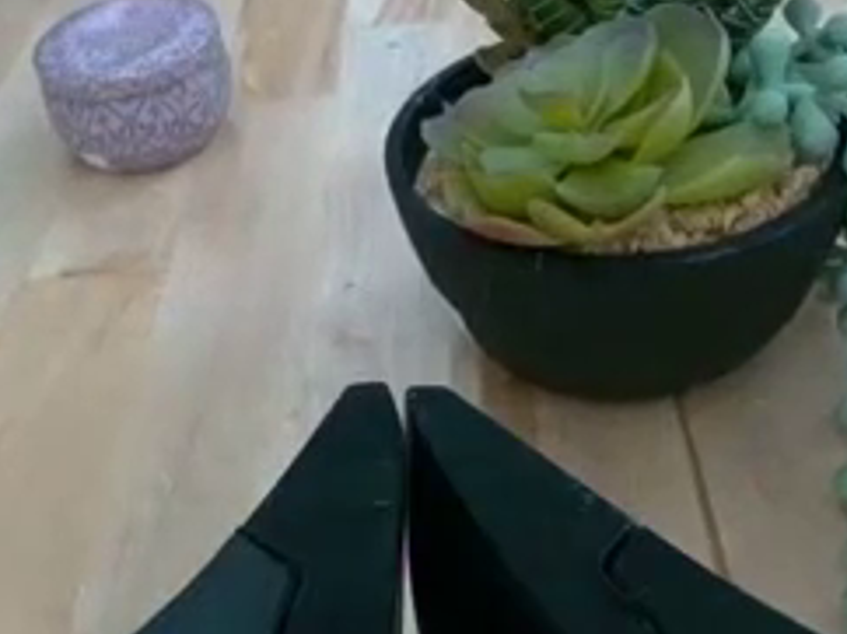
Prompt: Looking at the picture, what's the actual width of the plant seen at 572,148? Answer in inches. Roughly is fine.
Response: 2in

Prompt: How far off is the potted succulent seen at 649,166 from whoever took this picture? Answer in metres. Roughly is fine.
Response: 0.22m

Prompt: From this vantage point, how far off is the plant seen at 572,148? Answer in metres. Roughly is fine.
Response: 0.22m

